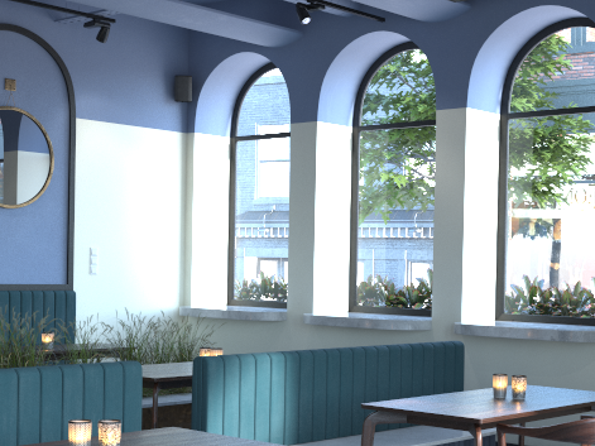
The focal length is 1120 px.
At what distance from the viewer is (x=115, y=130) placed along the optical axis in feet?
34.3

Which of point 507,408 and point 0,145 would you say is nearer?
point 507,408

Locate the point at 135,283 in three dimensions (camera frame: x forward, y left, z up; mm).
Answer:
(10580, 1511, -572)

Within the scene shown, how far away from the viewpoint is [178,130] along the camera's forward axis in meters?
11.0

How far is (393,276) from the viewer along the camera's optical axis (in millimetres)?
9843

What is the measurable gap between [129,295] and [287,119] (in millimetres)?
2239

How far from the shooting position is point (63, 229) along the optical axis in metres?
10.0

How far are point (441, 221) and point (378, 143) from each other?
1.40 m

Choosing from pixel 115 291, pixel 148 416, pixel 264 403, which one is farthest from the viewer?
pixel 115 291

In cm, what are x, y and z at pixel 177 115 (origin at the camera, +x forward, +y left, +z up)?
(1098, 115, 103)

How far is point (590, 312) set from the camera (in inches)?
334

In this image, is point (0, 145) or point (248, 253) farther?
point (248, 253)

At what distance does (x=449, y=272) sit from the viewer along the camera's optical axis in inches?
347

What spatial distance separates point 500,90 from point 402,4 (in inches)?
47.5

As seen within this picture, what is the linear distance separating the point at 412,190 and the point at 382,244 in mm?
575

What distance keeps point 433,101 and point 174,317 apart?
3325 mm

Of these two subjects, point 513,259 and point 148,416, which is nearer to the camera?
point 148,416

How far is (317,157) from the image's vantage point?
32.4 feet

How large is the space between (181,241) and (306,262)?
164 centimetres

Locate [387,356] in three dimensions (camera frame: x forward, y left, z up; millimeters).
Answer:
(6534, -527, -787)

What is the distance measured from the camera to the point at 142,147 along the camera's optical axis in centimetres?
1066

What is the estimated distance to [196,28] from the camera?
955 centimetres

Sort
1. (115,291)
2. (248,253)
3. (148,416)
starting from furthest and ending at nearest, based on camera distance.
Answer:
1. (248,253)
2. (115,291)
3. (148,416)
